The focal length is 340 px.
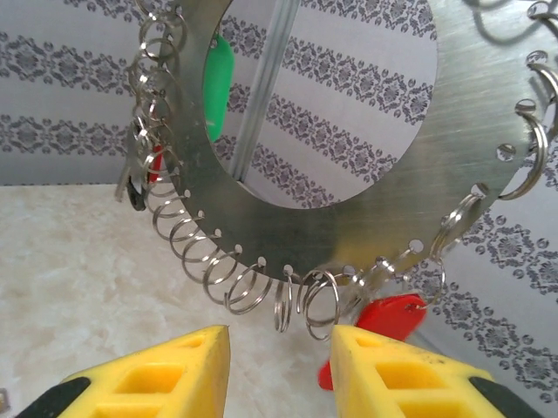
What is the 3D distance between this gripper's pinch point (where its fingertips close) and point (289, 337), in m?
0.421

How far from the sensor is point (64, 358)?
361 mm

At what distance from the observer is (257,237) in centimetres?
12.9

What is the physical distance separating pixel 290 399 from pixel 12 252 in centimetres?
41.8

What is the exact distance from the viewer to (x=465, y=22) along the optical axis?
8.8 cm

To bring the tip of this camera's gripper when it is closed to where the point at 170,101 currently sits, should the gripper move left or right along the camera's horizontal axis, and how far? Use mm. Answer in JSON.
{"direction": "left", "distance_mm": 46}

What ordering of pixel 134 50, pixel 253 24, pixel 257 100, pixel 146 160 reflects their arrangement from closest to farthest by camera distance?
pixel 146 160 < pixel 134 50 < pixel 253 24 < pixel 257 100

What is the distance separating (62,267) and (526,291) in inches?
26.04

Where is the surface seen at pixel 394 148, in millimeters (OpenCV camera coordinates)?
(214, -119, 636)

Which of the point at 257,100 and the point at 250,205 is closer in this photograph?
the point at 250,205

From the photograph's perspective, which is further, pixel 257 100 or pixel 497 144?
pixel 257 100

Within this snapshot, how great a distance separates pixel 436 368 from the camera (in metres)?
0.067

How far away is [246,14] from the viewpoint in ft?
2.452

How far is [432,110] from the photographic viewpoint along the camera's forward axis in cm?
9.5

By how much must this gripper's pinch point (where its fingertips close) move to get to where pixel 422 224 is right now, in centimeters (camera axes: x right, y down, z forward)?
(4.1, -3.2, 0.7)

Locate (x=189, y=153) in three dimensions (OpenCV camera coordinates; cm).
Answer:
(-3.7, -2.5, 14.3)

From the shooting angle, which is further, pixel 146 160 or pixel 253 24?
pixel 253 24

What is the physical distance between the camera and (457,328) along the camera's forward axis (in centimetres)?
56.9

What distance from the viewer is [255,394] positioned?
39.5 cm

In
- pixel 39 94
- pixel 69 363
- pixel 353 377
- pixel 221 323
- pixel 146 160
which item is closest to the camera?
pixel 353 377

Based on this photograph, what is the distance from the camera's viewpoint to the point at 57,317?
1.311ft

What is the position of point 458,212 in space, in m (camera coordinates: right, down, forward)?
(0.050, 0.000, 0.095)

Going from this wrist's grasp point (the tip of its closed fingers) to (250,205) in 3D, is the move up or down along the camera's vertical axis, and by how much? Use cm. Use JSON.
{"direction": "up", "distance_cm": 3.8}

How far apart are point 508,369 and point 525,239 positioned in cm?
20.3

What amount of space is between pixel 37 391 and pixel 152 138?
32.2cm

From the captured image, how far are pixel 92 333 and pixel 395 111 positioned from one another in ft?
1.938

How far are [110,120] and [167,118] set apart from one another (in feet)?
2.112
